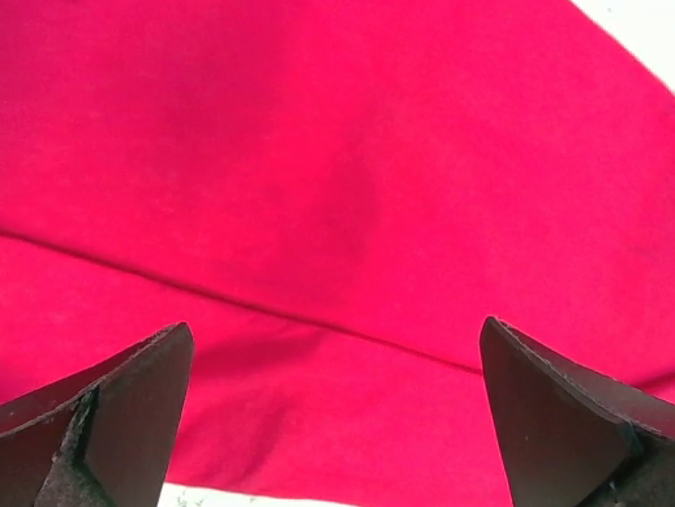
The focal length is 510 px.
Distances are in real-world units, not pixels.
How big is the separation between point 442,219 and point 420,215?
16 millimetres

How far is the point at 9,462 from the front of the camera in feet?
0.221

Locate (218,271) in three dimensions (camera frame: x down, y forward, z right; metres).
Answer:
(0.010, 0.263, -0.061)

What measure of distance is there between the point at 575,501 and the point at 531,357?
0.031 metres

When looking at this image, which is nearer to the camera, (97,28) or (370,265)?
(97,28)

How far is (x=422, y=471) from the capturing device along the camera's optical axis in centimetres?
34.9

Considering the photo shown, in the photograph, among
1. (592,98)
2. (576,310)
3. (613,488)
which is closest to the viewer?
(613,488)

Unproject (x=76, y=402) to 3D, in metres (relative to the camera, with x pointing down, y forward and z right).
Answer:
(0.026, 0.089, -0.046)

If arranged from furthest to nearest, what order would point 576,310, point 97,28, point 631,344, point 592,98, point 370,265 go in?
point 631,344
point 576,310
point 592,98
point 370,265
point 97,28

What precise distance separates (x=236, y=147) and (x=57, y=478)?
19.4cm

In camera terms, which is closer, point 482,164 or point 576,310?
point 482,164

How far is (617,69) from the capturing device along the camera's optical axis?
0.331 meters

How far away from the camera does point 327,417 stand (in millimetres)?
309

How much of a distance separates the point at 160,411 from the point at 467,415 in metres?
0.276

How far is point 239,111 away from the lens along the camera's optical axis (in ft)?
0.815

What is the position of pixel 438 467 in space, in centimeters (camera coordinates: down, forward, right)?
(15.1, 35.4, 7.1)

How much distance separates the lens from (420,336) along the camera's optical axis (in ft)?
1.054

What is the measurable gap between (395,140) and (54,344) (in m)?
0.201

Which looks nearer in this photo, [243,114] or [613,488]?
[613,488]

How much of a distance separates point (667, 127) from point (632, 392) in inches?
13.50

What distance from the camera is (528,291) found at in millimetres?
345

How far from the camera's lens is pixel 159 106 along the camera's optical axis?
234 mm

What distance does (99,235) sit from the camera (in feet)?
0.778
